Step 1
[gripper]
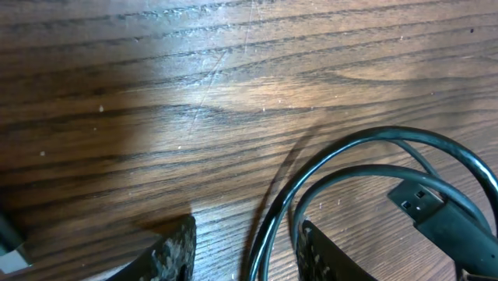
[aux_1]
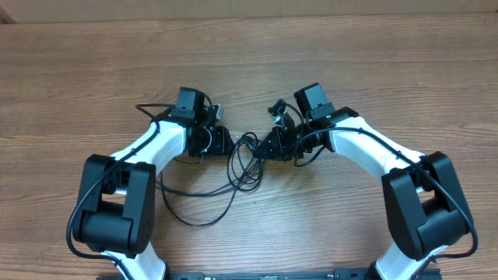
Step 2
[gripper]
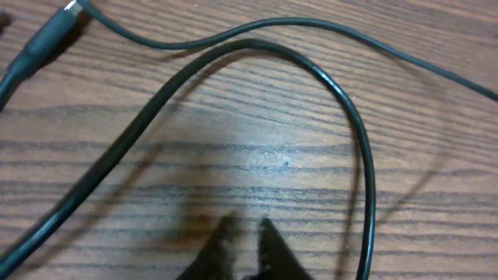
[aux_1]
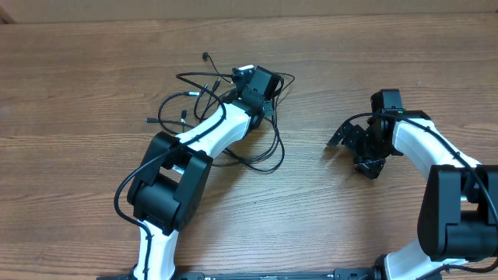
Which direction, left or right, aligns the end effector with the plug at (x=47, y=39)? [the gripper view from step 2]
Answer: left
